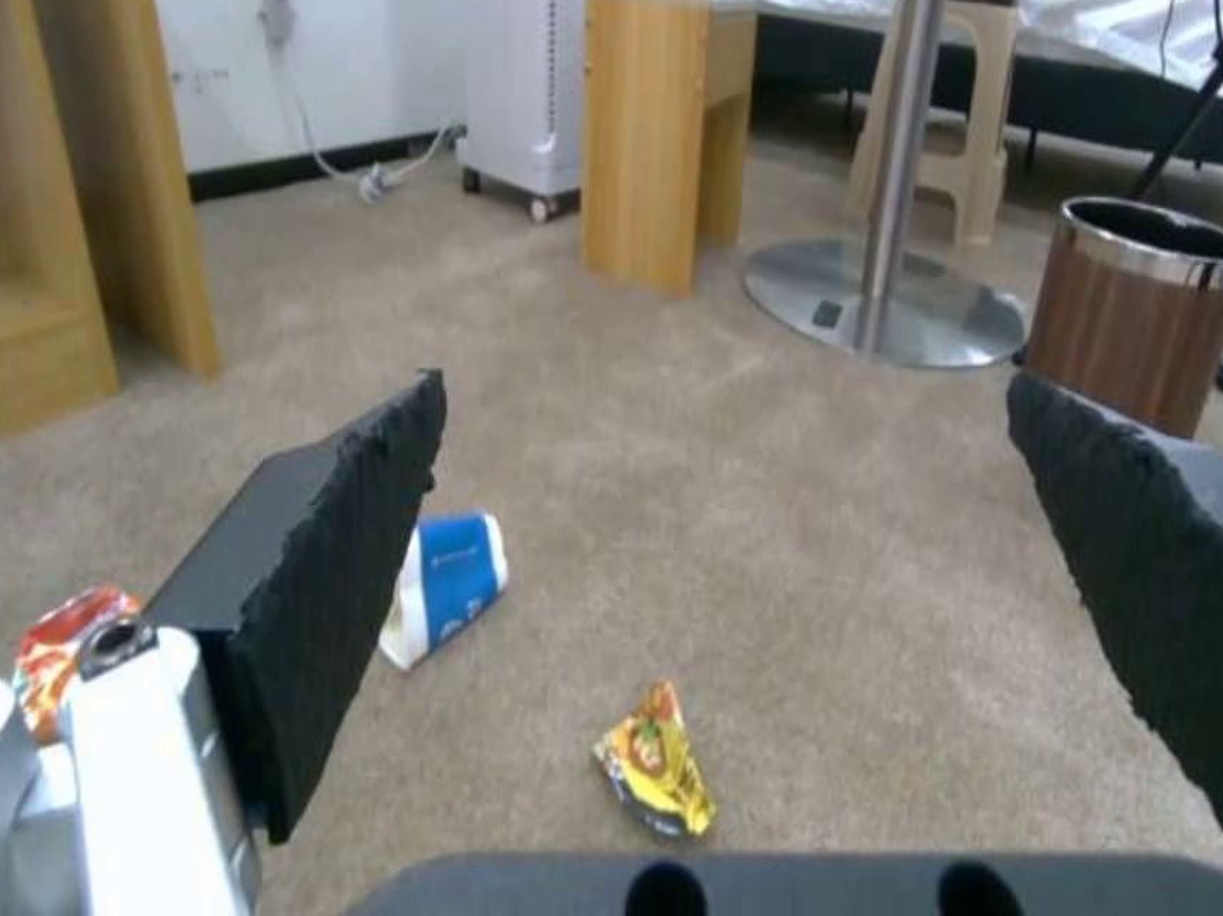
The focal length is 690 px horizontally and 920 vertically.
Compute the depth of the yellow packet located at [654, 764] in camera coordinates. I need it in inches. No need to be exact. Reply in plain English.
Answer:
Close to 21 inches.
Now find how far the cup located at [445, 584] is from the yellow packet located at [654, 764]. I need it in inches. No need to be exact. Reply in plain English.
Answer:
~9 inches
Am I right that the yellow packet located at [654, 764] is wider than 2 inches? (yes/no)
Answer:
Yes
